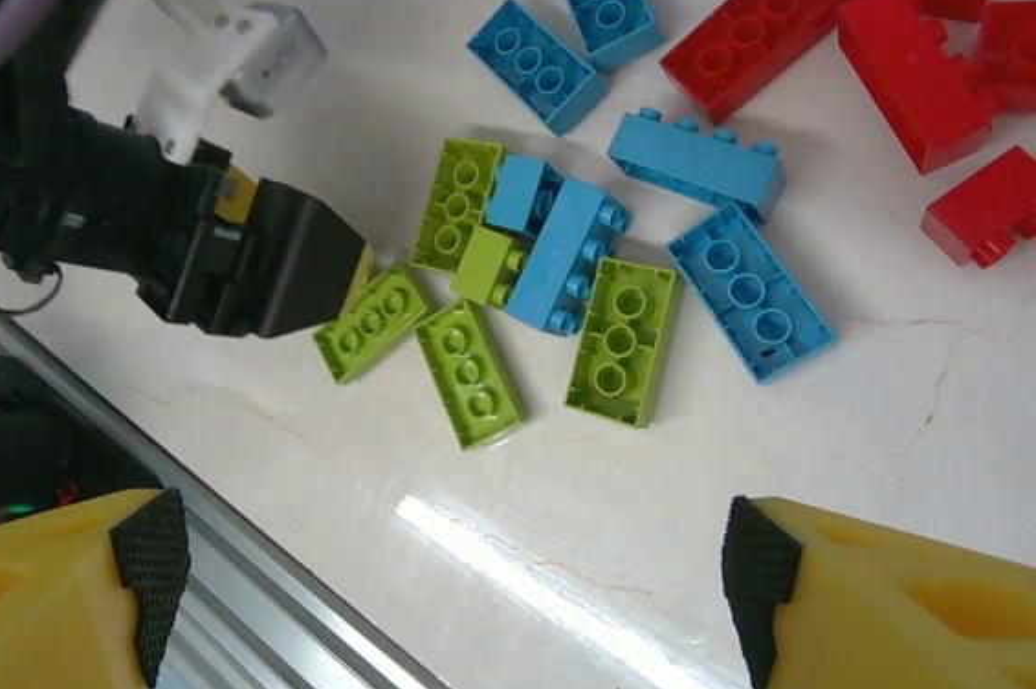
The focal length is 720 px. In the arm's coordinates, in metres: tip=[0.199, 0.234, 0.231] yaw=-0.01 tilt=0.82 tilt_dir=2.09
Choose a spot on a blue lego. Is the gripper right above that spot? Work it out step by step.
Blue lego: at (772, 325)
Spot straight below the gripper: (718, 461)
Offset right in the image ≈ 0.025 m
Offset up in the image ≈ 0.050 m
Image right, in the arm's axes = (cos(yaw), sin(yaw)) = (cos(-0.01), sin(-0.01)) = (1.000, -0.010)
Image up, in the arm's axes = (-sin(yaw), cos(yaw)) = (0.010, 1.000)
Move = offset right × image right + offset up × image up = 0.025 × (1.000, -0.010) + 0.050 × (0.010, 1.000) = (0.026, 0.050) m
New position = tip + move = (0.199, 0.234) + (0.026, 0.050) = (0.225, 0.284) m
Distance to move = √(0.026² + 0.050²) = 0.056 m
Lined up (within 0.02 m)? 0.056 ≥ 0.02, so no
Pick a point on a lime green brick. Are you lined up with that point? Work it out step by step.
Lime green brick: at (395, 305)
Spot straight below the gripper: (718, 461)
Offset right in the image ≈ -0.147 m
Offset up in the image ≈ 0.073 m
Image right, in the arm's axes = (cos(yaw), sin(yaw)) = (cos(-0.01), sin(-0.01)) = (1.000, -0.010)
Image up, in the arm's axes = (-sin(yaw), cos(yaw)) = (0.010, 1.000)
Move = offset right × image right + offset up × image up = -0.147 × (1.000, -0.010) + 0.073 × (0.010, 1.000) = (-0.146, 0.074) m
New position = tip + move = (0.199, 0.234) + (-0.146, 0.074) = (0.053, 0.308) m
Distance to move = √((-0.146)² + 0.074²) = 0.164 m
Lined up (within 0.02 m)? 0.164 ≥ 0.02, so no
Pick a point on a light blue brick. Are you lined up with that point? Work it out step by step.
Light blue brick: at (675, 158)
Spot straight below the gripper: (718, 461)
Offset right in the image ≈ -0.003 m
Offset up in the image ≈ 0.116 m
Image right, in the arm's axes = (cos(yaw), sin(yaw)) = (cos(-0.01), sin(-0.01)) = (1.000, -0.010)
Image up, in the arm's axes = (-sin(yaw), cos(yaw)) = (0.010, 1.000)
Move = offset right × image right + offset up × image up = -0.003 × (1.000, -0.010) + 0.116 × (0.010, 1.000) = (-0.002, 0.116) m
New position = tip + move = (0.199, 0.234) + (-0.002, 0.116) = (0.197, 0.350) m
Distance to move = √((-0.002)² + 0.116²) = 0.116 m
Lined up (within 0.02 m)? 0.116 ≥ 0.02, so no
